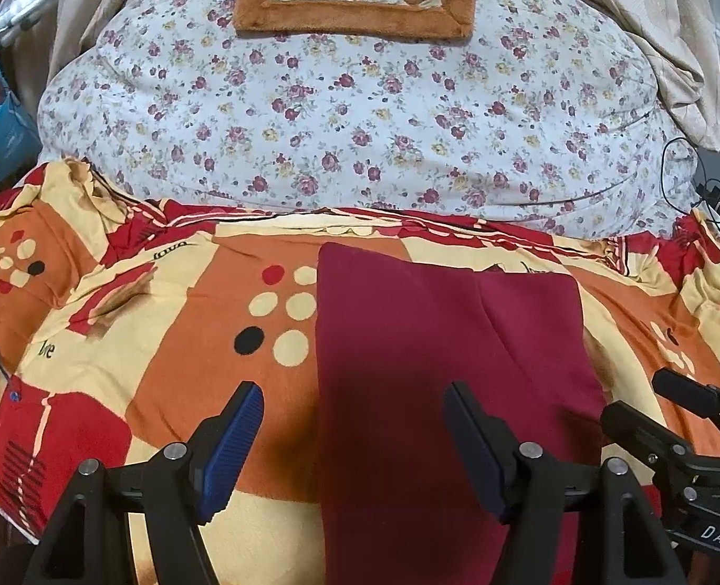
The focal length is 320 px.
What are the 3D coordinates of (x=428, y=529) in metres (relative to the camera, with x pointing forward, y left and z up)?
(0.123, -0.034, -0.114)

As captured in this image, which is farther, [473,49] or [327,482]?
[473,49]

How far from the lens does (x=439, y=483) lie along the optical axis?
0.14m

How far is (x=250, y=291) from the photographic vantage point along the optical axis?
31.8cm

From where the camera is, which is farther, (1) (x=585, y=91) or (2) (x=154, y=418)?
(1) (x=585, y=91)

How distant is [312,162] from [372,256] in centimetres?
26.0

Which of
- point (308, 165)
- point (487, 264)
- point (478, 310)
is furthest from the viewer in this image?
point (308, 165)

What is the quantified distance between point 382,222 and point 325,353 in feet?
0.95

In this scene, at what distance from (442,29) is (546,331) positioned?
481mm

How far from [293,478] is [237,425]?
0.412 feet

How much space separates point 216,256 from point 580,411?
0.41 m

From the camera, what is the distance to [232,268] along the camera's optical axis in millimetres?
351

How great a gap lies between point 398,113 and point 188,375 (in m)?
0.46

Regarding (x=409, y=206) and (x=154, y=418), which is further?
(x=409, y=206)

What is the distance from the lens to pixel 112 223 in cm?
40.9

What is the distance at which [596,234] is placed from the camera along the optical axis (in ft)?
1.61

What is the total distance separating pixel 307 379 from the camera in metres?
0.24

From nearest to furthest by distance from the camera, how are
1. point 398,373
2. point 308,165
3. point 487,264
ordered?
1. point 398,373
2. point 487,264
3. point 308,165

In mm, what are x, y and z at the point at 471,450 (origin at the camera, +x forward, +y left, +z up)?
(84, -33, -47)

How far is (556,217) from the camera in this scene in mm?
479

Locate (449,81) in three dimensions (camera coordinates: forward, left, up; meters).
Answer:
(0.443, -0.150, 0.354)

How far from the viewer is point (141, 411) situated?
198 millimetres

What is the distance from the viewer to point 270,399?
0.22 metres
